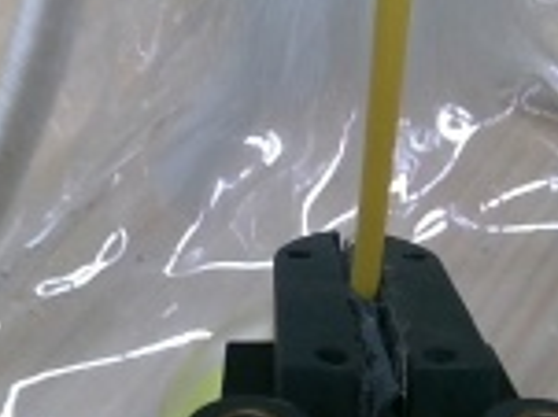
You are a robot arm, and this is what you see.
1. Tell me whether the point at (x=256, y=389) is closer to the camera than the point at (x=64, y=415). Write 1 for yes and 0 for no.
1
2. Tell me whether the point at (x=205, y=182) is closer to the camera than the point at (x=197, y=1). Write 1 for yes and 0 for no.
1
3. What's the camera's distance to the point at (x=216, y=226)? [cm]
In this image, the depth of the point at (x=216, y=226) is roughly 28.2cm.
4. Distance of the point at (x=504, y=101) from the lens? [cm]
The range from the camera to the point at (x=504, y=101) is 30.2cm.
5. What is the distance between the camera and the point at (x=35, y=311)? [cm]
The point at (x=35, y=311) is at a depth of 26.8cm.
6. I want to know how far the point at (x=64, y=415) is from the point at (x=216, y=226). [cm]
The direct distance between the point at (x=64, y=415) and the point at (x=216, y=226) works out to 8.1cm.
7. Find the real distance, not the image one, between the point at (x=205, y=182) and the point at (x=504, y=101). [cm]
The point at (x=504, y=101) lies at a distance from the point at (x=205, y=182) of about 11.5cm.
